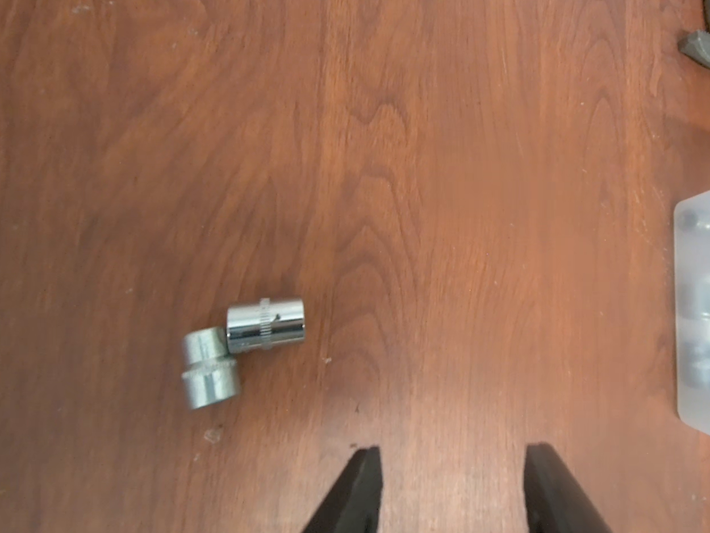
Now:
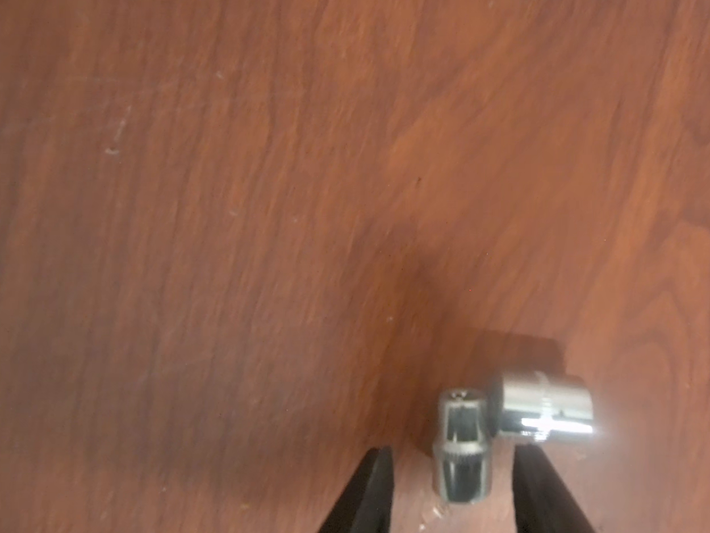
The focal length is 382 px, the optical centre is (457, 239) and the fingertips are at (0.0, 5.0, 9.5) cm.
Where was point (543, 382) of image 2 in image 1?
[264, 303]
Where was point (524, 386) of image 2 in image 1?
[245, 308]
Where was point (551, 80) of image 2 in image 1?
[237, 94]
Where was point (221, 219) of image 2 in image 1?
out of view
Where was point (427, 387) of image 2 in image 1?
[177, 338]
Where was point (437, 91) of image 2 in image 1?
[139, 111]
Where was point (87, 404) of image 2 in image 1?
out of view
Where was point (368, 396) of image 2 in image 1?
[120, 359]
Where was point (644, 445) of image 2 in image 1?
[377, 339]
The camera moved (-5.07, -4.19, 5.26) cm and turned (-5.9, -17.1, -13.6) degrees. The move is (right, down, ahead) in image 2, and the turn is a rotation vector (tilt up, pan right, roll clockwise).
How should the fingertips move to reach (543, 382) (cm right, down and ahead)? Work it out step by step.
Same point in image 1: (264, 303)
Lens distortion: small
With the camera's turn undone = (264, 303) rotated by (5.9, 17.1, 13.6) degrees = (388, 229)
Parallax in x = 388 - 543 = -155 px
Pixels from centre = 388 - 457 = -69 px
Depth = (focal length * move right - pixels from centre * move ahead) / parallax = (382 * (-5.07) - (-69) * 5.26) / (-155) = (-1936.74 - (-362.94)) / (-155) = -1573.8 / (-155) = 10.2 cm
Right of the camera: about 2.3 cm
Down from the camera: about 3.6 cm
Offset = (right, down, depth) - fingertips = (2.3, 3.6, 10.2) - (0.0, 5.0, 9.5) = (2.3, -1.4, 0.7) cm
Between the fingers? maybe
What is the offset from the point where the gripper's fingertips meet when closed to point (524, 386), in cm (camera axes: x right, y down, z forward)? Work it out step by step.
Same point in image 1: (245, 308)
Lens distortion: small
With the camera's turn undone = (245, 308) rotated by (5.9, 17.1, 13.6) degrees = (372, 230)
Parallax in y = 230 - 386 = -156 px
Pixels from centre = 230 - 239 = -9 px
Depth = (focal length * move down - pixels from centre * move ahead) / parallax = (382 * (-4.19) - (-9) * 5.26) / (-156) = (-1600.58 - (-47.34)) / (-156) = -1553.24 / (-156) = 10.0 cm
Right of the camera: about 1.7 cm
Down from the camera: about 3.6 cm
Offset = (right, down, depth) - fingertips = (1.7, 3.6, 10.0) - (0.0, 5.0, 9.5) = (1.7, -1.4, 0.5) cm
Between the fingers? maybe
